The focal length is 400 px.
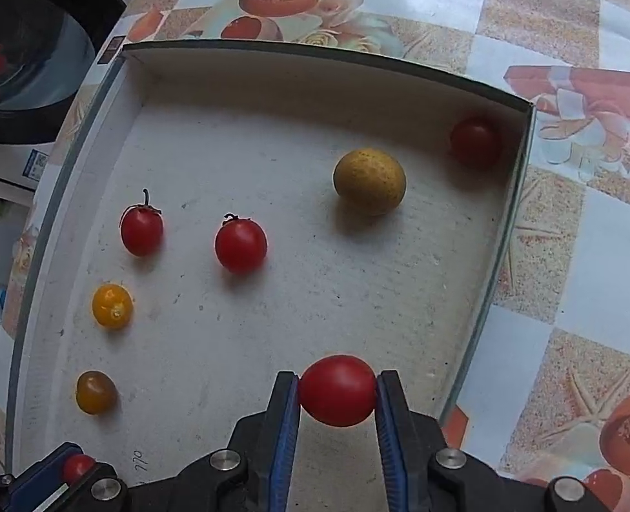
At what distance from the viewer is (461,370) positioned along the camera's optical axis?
0.11 metres

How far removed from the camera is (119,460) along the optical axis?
0.582 ft

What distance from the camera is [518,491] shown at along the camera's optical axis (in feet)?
0.22

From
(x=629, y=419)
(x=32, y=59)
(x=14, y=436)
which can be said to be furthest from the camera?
(x=32, y=59)

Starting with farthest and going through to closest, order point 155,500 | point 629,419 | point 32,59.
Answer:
1. point 32,59
2. point 629,419
3. point 155,500

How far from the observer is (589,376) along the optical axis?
12.9 centimetres

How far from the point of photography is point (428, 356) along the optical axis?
0.15m

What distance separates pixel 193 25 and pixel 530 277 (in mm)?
239

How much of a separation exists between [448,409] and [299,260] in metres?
0.09

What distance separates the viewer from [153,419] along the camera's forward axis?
6.84 inches

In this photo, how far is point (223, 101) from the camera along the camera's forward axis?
19.3cm

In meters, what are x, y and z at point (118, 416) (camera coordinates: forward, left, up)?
(0.181, 0.106, -0.083)

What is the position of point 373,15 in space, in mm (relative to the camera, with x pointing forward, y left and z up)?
(182, -29, 129)

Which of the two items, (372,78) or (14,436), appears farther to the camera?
(14,436)

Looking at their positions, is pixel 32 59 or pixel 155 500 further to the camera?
pixel 32 59

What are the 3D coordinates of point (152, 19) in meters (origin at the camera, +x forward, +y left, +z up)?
(0.231, 0.118, 0.172)

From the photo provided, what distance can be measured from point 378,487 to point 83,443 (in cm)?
17.1

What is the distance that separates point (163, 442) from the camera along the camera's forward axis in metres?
0.17

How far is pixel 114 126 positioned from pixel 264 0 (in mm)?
115

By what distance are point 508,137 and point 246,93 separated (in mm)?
127

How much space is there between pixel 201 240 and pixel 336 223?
65 mm

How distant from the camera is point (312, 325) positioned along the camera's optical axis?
0.528 ft

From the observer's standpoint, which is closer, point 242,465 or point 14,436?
point 242,465
